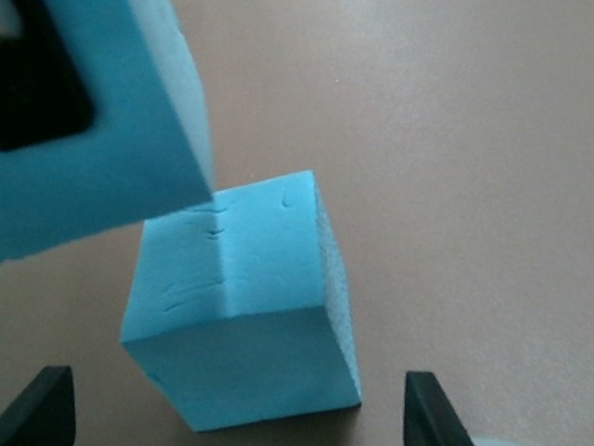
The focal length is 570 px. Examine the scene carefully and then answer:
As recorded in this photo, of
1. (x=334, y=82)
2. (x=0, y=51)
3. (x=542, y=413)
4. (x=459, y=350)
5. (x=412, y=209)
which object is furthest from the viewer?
(x=334, y=82)

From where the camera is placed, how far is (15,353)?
261 millimetres

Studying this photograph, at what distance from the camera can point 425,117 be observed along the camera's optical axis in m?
0.299

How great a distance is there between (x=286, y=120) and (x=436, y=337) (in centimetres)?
16.6

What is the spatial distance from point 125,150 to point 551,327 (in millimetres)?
159

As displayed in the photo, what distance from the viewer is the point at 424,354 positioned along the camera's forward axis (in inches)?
8.24

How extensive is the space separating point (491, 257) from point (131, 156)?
156 mm

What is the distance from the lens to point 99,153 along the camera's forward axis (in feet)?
0.418

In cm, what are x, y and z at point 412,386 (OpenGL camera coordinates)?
(2.8, -4.0, -14.2)

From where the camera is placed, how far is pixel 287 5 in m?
0.433

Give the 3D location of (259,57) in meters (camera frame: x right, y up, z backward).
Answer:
(-0.026, 0.116, -0.388)

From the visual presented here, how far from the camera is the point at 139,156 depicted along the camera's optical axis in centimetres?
12.9

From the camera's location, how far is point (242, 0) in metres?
0.462

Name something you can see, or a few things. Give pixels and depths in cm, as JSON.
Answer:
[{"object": "resting sky-blue foam cube", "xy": [242, 299], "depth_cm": 17.1}]

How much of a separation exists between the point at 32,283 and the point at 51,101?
204 mm

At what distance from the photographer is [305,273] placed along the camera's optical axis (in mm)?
172

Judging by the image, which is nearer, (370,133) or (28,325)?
(28,325)

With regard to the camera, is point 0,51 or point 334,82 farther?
point 334,82
